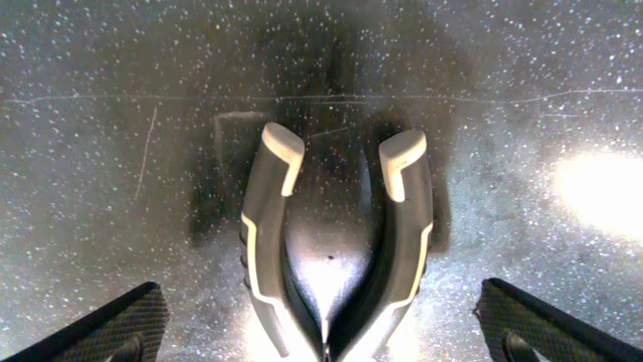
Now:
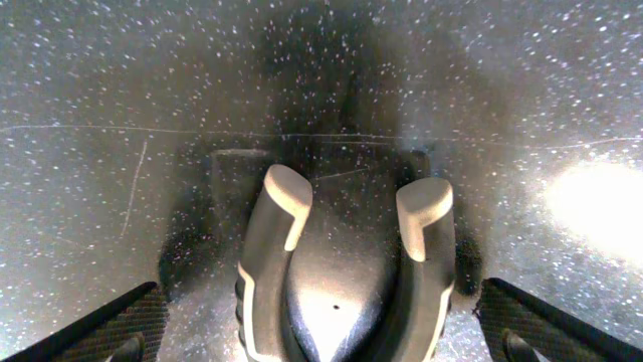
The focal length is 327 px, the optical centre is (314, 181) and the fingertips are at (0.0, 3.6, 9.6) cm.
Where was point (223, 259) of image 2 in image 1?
[227, 216]
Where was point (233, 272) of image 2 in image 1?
[237, 226]
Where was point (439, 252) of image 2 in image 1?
[417, 194]
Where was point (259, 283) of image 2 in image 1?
[260, 227]
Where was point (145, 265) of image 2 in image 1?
[157, 224]
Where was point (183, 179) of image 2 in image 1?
[189, 142]
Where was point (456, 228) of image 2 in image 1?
[434, 178]
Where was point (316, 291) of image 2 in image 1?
[312, 242]
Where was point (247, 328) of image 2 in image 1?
[251, 271]
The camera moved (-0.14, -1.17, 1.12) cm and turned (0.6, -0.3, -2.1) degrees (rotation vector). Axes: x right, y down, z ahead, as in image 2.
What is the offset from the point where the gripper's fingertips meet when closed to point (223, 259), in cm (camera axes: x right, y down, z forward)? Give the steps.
Match in image 1: (227, 216)
Lens distortion: small
Corrected for the turn = (227, 216) rotated by (-0.6, 0.3, 2.1) degrees = (227, 216)
Shift in y = 216 - 259 = -43 px
Pixels from centre = 216 - 181 = 35 px
Depth = (focal length * move down - pixels from centre * move ahead) / shift = (327 * (-1.17) - 35 * 1.12) / (-43) = (-382.59 - 39.2) / (-43) = -421.79 / (-43) = 9.8 cm
Right of the camera = (x - centre x) * depth / focal length = (223 - 314) * 9.8 / 327 = -2.7 cm
Down from the camera = (y - centre y) * depth / focal length = (259 - 181) * 9.8 / 327 = 2.3 cm
From the fingertips = (right, down, depth) - fingertips = (-2.7, 2.3, 9.8) - (0.0, 3.6, 9.6) = (-2.7, -1.3, 0.2) cm
If I closed now, would that point be between the fingertips? maybe
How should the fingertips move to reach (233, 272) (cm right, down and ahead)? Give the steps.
Match in image 1: (237, 226)
Lens distortion: small
Corrected for the turn = (237, 226) rotated by (-0.6, 0.3, 2.1) degrees = (237, 227)
Shift in y = 227 - 272 = -45 px
Pixels from centre = 227 - 181 = 46 px
Depth = (focal length * move down - pixels from centre * move ahead) / shift = (327 * (-1.17) - 46 * 1.12) / (-45) = (-382.59 - 51.52) / (-45) = -434.11 / (-45) = 9.6 cm
Right of the camera = (x - centre x) * depth / focal length = (233 - 314) * 9.6 / 327 = -2.4 cm
Down from the camera = (y - centre y) * depth / focal length = (272 - 181) * 9.6 / 327 = 2.7 cm
From the fingertips = (right, down, depth) - fingertips = (-2.4, 2.7, 9.6) - (0.0, 3.6, 9.6) = (-2.4, -0.9, 0.0) cm
If I closed now, would that point be between the fingertips? maybe
